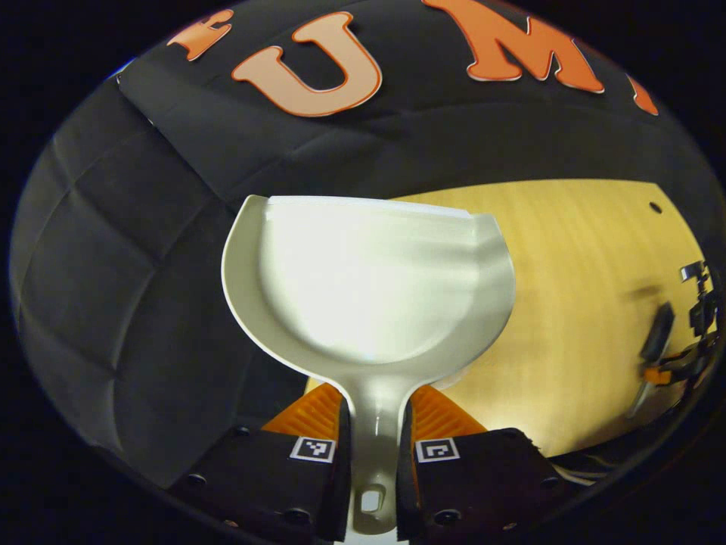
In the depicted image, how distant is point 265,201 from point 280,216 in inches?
0.89

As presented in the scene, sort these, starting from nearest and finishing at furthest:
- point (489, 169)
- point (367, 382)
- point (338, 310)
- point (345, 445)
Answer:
point (345, 445) < point (367, 382) < point (338, 310) < point (489, 169)

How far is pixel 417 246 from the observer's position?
0.168m

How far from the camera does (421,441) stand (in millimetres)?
64

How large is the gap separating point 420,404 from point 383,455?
34mm

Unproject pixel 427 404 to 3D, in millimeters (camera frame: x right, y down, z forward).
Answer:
(30, 71, 96)

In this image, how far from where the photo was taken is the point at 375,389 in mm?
108

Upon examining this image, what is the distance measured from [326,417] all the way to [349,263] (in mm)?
111

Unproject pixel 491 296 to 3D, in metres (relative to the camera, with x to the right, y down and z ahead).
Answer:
(0.086, 0.018, 0.144)

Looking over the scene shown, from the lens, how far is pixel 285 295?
15.6cm

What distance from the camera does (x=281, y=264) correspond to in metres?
0.163

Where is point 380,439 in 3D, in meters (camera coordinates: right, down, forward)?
(0.007, 0.085, 0.084)

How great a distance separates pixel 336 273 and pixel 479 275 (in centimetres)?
10.3

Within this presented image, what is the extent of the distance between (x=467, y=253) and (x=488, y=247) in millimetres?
17

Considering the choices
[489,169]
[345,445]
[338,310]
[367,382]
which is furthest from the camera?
[489,169]

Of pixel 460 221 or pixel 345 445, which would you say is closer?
pixel 345 445

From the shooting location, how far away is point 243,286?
0.142 m

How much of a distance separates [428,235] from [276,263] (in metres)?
0.111

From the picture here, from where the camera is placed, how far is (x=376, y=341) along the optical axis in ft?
0.485

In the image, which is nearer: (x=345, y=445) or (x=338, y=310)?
(x=345, y=445)

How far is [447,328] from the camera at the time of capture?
0.152 metres

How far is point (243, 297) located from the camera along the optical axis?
0.449 ft
